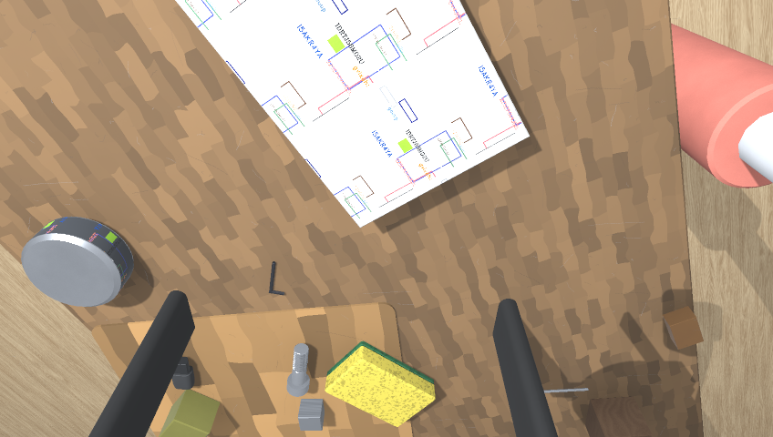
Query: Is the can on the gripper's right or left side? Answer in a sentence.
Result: Relative to my fingers, the can is on my left.
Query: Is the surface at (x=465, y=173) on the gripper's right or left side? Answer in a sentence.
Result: Relative to my fingers, the surface at (x=465, y=173) is on my right.
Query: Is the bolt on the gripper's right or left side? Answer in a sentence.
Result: Relative to my fingers, the bolt is on my left.
